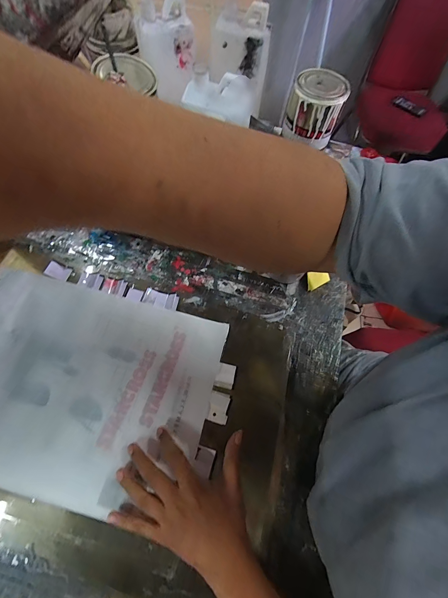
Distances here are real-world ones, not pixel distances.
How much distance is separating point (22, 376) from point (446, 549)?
0.518 m

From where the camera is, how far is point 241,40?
1.675 feet

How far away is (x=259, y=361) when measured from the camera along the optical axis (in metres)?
0.615

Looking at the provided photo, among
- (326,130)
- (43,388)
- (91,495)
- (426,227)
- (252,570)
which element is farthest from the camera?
(326,130)

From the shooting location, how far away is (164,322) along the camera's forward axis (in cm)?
47.9

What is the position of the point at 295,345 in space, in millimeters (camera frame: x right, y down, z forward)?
(121, 79, 476)

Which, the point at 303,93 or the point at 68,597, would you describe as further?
the point at 303,93

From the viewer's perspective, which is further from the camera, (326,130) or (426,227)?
(326,130)

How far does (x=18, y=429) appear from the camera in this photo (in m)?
0.401

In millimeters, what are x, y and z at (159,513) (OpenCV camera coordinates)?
(-77, 256, 337)

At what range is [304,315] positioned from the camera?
50.1 centimetres

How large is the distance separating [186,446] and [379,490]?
243mm

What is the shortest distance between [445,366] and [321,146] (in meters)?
0.565

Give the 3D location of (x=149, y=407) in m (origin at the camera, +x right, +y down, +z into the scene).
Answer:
(-0.112, 0.162, 0.423)

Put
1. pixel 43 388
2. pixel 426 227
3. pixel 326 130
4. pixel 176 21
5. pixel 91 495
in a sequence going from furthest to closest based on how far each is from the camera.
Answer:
1. pixel 326 130
2. pixel 176 21
3. pixel 43 388
4. pixel 91 495
5. pixel 426 227

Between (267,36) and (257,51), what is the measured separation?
0.086 ft

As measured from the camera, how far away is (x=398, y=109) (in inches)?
58.13

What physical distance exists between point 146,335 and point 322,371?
0.296 meters

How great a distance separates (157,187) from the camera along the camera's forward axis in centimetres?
9.1

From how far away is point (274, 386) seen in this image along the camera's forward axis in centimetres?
61.0

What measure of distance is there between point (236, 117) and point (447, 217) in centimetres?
36.6

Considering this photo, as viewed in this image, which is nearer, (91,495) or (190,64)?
(91,495)

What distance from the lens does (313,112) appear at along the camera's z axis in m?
0.558
